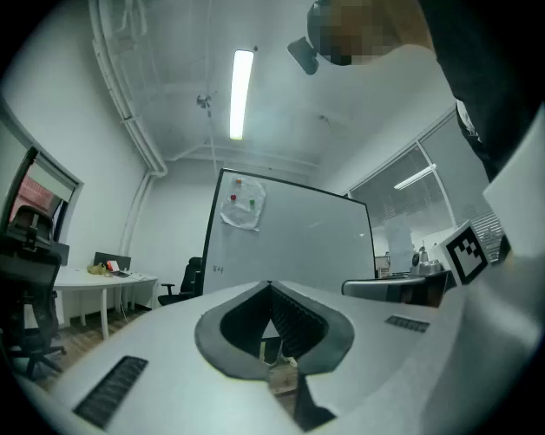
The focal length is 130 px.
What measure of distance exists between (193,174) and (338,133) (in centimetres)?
326.7

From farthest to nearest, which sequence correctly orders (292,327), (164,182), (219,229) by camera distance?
(164,182) → (219,229) → (292,327)

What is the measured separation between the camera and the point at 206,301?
6.3 centimetres

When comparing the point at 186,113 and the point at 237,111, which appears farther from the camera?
the point at 186,113

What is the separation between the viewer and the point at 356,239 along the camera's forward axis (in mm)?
857

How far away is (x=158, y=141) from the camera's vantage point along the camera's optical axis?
78.02 inches

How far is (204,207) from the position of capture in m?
2.518

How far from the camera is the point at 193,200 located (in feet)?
8.154

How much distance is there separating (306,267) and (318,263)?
0.084m

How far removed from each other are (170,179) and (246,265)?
3.011 meters

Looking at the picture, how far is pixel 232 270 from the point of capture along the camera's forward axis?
0.557 metres

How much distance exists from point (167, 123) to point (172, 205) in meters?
1.666

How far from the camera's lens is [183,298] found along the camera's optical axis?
5.146 feet

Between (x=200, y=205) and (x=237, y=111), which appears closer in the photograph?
(x=237, y=111)

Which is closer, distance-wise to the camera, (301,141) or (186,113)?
(186,113)

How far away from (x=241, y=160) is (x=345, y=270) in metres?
2.864

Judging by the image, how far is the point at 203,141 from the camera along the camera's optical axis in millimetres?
2382

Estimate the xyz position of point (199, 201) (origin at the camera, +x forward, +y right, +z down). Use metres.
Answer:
(2.517, -1.533, -0.338)

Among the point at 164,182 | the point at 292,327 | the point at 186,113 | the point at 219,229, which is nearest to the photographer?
the point at 292,327

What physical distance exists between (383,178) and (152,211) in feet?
13.269

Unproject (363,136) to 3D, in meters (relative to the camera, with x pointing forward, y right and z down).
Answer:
(1.703, 1.493, -1.337)

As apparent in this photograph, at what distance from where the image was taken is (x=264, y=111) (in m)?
1.918

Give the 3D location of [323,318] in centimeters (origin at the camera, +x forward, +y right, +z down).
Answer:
(5.2, 2.5, 4.9)
